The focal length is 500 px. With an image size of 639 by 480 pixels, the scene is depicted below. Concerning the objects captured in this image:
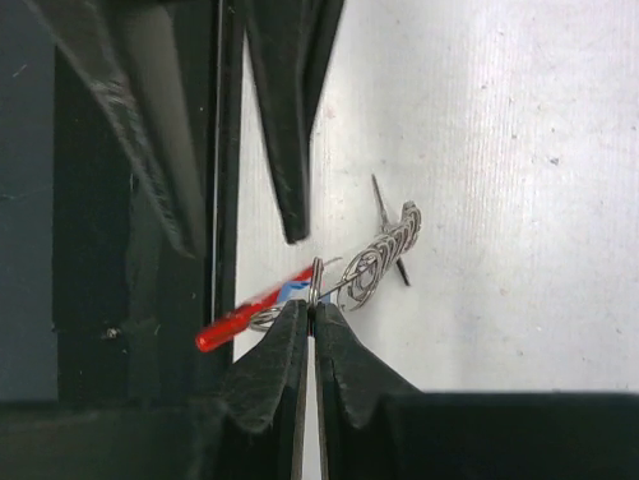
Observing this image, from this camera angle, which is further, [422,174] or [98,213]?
[98,213]

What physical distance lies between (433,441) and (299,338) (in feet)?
0.29

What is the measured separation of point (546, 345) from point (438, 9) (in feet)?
0.79

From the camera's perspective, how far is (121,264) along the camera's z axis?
39.6 cm

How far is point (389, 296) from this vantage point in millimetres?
357

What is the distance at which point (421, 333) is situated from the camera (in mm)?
353

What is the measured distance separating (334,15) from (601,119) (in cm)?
25.7

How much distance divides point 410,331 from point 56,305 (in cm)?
28.5

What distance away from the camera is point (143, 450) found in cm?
3.1

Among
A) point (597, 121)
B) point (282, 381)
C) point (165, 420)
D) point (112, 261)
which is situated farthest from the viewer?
point (112, 261)

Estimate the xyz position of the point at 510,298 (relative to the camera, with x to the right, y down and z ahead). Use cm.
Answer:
(13.1, 4.0, 34.2)

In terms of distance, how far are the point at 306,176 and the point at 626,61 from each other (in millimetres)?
305

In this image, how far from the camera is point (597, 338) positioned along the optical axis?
33.1cm

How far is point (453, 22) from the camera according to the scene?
1.132 feet

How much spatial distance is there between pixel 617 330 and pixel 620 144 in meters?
0.12

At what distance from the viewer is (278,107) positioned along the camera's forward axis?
10.8 cm

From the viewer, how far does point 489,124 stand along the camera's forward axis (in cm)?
34.2

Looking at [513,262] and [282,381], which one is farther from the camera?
[513,262]

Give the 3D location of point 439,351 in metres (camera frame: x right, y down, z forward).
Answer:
(0.084, 0.078, 0.351)

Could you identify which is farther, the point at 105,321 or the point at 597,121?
the point at 105,321

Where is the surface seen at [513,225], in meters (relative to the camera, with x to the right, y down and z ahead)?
(0.132, -0.010, 0.340)

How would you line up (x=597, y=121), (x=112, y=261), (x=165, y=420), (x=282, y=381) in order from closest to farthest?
(x=165, y=420), (x=282, y=381), (x=597, y=121), (x=112, y=261)

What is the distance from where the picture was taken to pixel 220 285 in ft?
1.26
